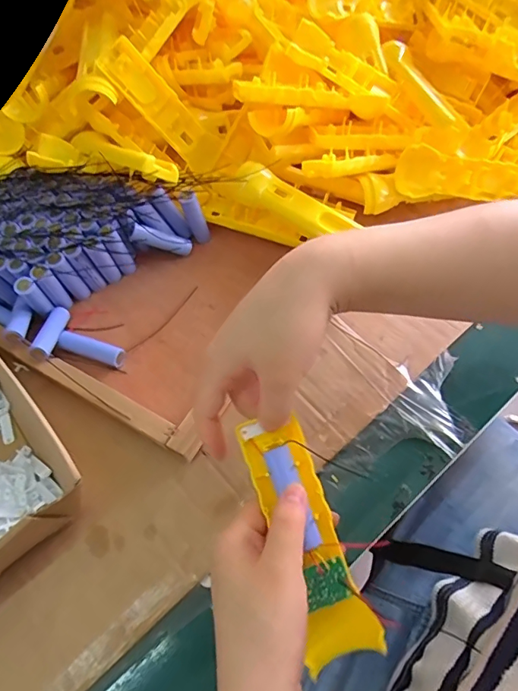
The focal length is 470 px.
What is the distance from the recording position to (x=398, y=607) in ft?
1.524

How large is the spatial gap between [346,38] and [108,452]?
0.501 metres

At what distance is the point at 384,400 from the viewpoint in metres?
0.430

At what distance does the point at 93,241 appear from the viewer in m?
0.450

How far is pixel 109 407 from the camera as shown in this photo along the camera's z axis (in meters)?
0.410

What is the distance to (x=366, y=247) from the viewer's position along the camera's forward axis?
0.286m

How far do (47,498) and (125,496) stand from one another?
0.060 m

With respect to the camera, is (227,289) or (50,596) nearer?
(50,596)

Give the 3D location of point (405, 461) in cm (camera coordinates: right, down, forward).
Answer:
(12.8, 10.1, 41.4)

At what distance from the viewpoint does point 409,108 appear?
0.517 meters

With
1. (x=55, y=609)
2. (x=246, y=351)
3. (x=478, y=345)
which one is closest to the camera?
(x=246, y=351)

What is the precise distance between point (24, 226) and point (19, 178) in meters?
0.074

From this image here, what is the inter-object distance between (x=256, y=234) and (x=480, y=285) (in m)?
0.248

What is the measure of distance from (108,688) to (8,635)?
0.287 feet

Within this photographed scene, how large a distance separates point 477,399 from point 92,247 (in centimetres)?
38.9

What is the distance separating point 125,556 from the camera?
1.233 feet

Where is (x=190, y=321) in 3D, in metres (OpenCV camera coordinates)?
(-0.068, -0.024, 0.471)

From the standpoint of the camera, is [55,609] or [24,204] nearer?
[55,609]

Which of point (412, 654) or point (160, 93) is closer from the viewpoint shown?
point (412, 654)

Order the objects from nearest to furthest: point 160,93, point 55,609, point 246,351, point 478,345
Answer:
point 246,351, point 55,609, point 478,345, point 160,93

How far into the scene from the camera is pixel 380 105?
1.644ft

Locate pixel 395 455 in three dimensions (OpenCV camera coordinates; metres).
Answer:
(0.120, 0.097, 0.416)

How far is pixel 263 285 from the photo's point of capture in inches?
11.26
